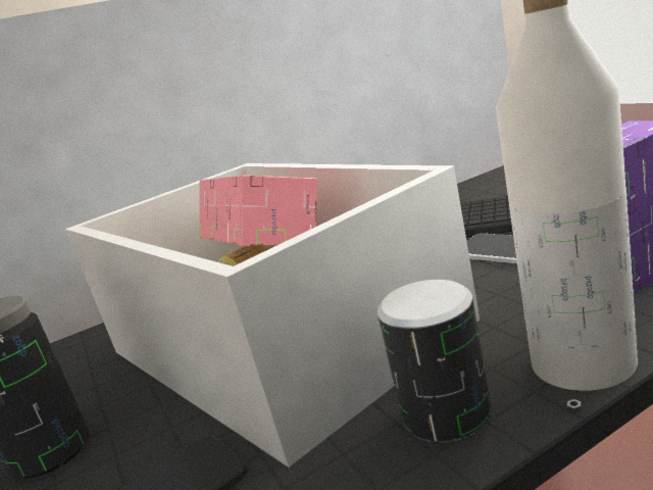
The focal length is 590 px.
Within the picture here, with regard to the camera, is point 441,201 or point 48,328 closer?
point 441,201

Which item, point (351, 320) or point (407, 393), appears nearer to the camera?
point (407, 393)

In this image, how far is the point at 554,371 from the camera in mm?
478

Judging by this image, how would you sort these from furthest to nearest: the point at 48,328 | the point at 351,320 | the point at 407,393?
the point at 48,328 → the point at 351,320 → the point at 407,393

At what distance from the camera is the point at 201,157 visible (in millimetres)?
959

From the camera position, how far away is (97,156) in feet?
2.923

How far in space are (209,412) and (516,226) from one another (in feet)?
1.108

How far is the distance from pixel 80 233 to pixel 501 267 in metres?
0.497

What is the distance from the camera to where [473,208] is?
0.908 meters

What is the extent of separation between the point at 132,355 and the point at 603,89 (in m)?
0.580

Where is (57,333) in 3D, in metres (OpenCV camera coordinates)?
(-0.405, 0.133, 0.914)

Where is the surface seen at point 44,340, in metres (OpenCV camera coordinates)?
(-0.255, 0.086, 0.549)

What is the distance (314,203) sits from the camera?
0.614m

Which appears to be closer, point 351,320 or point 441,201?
point 351,320

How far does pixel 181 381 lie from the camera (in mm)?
604

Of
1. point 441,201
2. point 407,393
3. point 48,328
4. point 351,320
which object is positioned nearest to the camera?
point 407,393

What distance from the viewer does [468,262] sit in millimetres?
595

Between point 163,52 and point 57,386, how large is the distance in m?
0.547

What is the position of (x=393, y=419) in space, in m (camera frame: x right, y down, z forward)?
(0.057, 0.148, 0.498)

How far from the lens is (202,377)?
1.800ft

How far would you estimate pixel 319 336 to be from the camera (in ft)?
1.576

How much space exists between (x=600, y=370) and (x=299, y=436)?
0.815ft

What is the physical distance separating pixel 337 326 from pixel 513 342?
0.617 ft
